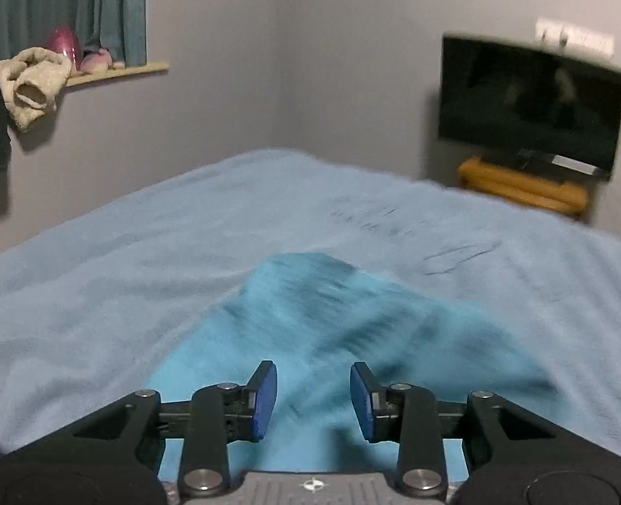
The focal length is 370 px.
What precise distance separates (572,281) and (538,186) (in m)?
0.988

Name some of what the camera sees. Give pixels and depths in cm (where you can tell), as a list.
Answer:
- wooden stand [520, 187]: 127.2 cm
- dark television [531, 107]: 124.4 cm
- blanket [85, 258]: 46.8 cm
- window sill [121, 72]

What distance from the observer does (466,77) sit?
1.356 meters

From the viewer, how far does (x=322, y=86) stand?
1953mm

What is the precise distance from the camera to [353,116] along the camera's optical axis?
1.916 m

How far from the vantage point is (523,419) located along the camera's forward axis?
0.074 meters

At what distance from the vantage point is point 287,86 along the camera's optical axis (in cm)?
208.5

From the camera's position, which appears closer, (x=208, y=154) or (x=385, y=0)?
(x=385, y=0)

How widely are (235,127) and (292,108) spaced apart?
1.266 feet

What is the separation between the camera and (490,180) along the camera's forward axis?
1330 millimetres

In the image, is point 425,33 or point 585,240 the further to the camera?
point 425,33

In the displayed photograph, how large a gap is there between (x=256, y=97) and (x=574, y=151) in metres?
1.825

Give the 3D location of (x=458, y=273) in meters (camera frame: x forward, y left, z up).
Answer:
(0.450, -0.182, -0.024)

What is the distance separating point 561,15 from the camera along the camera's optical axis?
1.134 m

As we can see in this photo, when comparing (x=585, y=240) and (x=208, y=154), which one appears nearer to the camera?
(x=585, y=240)

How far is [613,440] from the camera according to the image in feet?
0.728

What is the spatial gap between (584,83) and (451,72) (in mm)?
560

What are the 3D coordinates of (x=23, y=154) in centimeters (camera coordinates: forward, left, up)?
(128.5, 124.4, 45.3)
